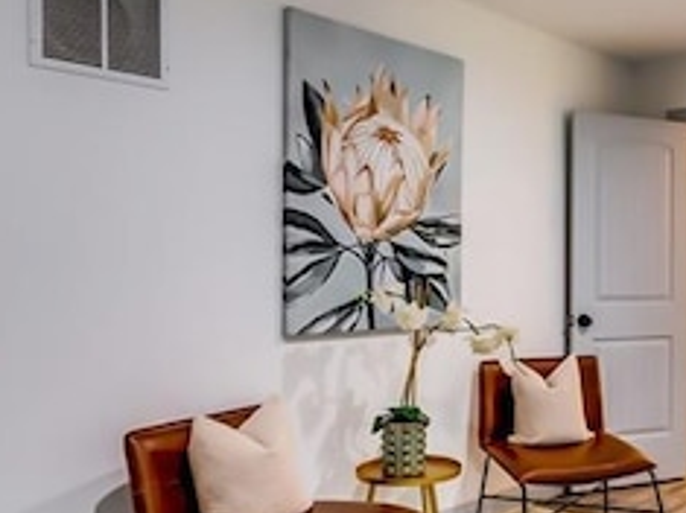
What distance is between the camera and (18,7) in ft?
8.60

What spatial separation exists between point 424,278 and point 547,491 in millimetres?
1367

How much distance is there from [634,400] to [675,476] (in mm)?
510

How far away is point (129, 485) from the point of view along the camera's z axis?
8.68 ft

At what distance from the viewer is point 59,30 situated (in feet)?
8.82

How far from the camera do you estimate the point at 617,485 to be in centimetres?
415

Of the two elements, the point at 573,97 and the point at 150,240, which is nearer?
the point at 150,240

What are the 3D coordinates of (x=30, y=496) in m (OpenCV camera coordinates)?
(-0.82, 0.67, 2.61)

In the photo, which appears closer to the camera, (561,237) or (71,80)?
(71,80)

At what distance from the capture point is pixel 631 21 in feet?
12.7

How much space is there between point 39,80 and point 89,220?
41cm

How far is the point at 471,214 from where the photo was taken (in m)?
3.75

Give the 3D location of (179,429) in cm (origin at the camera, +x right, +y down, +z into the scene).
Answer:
(-44, 51, 265)

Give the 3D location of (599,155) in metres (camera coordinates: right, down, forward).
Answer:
(1.33, -0.53, 4.17)

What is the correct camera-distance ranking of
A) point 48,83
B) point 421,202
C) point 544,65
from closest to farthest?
point 48,83 < point 421,202 < point 544,65

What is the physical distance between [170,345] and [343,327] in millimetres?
658

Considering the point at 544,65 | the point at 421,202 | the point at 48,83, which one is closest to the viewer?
the point at 48,83

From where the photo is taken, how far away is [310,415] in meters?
3.22

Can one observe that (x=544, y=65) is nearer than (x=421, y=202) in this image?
No

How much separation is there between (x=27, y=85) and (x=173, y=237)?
585 millimetres

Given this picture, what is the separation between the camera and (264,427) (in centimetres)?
275

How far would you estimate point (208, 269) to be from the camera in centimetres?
298

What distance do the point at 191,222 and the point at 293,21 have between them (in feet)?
2.69
